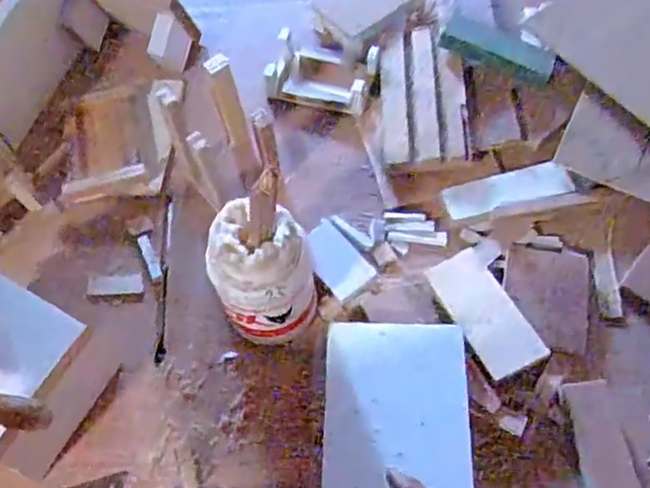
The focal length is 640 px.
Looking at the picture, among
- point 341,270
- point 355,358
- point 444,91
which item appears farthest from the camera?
point 444,91

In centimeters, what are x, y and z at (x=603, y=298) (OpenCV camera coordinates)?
(24.4, 4.7, 56.1)

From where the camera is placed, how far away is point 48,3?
0.668 m

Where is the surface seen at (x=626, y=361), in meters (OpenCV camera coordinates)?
(0.248, 0.097, 0.527)

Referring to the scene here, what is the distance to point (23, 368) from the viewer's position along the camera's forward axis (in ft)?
1.511

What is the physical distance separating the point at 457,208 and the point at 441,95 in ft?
0.409

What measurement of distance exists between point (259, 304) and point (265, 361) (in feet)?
0.297

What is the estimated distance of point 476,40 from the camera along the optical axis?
2.201 ft

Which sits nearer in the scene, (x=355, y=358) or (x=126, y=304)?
(x=355, y=358)

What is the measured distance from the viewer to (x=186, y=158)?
2.110 feet

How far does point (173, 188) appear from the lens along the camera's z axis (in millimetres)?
633

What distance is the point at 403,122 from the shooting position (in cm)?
62.8

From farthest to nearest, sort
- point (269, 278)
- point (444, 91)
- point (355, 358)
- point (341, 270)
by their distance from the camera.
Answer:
1. point (444, 91)
2. point (341, 270)
3. point (355, 358)
4. point (269, 278)

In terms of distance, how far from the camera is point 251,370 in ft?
1.789

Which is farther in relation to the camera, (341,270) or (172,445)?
(341,270)

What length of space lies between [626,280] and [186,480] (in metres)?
0.412

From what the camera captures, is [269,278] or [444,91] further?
[444,91]

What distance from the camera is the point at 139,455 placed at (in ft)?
1.698

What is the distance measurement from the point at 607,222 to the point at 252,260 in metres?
0.347

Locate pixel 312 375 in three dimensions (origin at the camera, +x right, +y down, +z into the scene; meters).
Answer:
(-0.011, 0.110, 0.535)

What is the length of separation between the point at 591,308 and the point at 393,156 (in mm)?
228

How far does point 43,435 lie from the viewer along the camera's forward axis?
52.5cm

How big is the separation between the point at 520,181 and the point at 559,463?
0.256 meters
